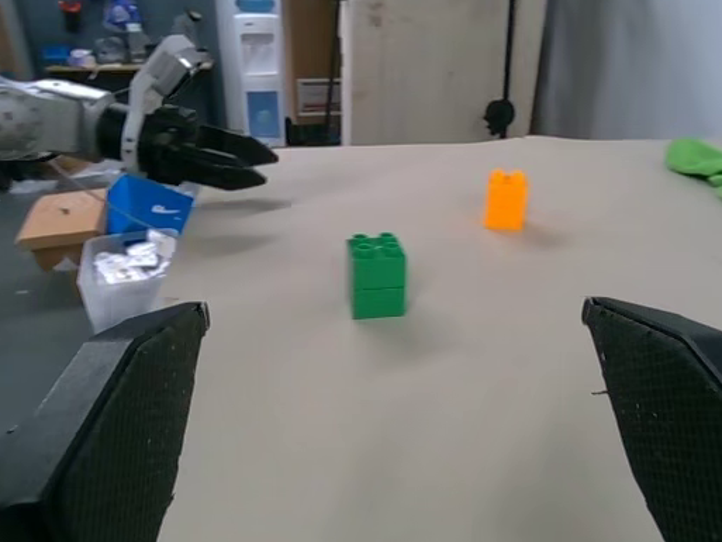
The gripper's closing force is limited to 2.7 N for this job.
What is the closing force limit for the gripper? 2.7 N
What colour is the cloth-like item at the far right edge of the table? The cloth-like item is bright green.
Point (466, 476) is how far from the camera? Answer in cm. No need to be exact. 21
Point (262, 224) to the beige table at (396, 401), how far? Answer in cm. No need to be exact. 24
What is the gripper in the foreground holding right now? It is holding nothing, as its two black fingers are open and apart.
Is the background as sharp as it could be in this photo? No, the background looks somewhat soft and grainy.
